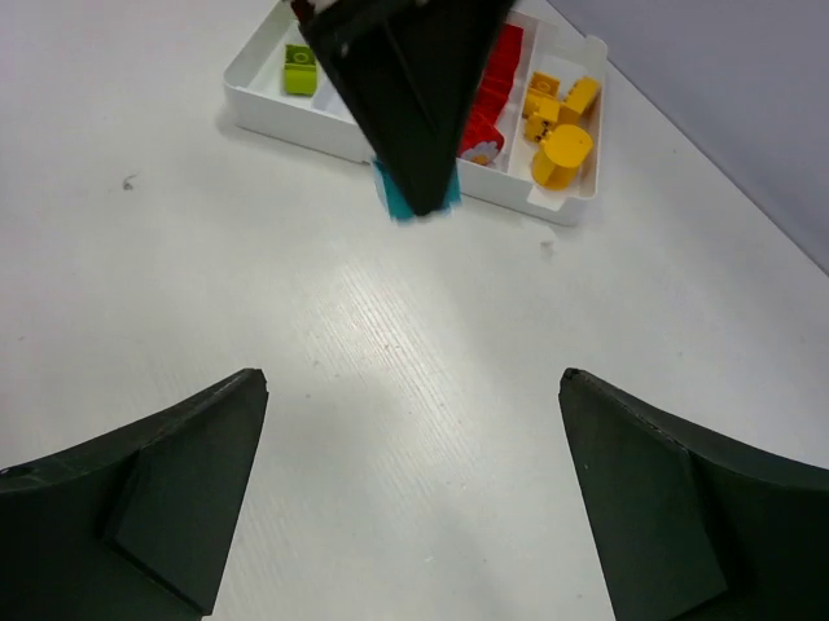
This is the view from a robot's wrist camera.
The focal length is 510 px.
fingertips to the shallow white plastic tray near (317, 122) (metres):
0.347
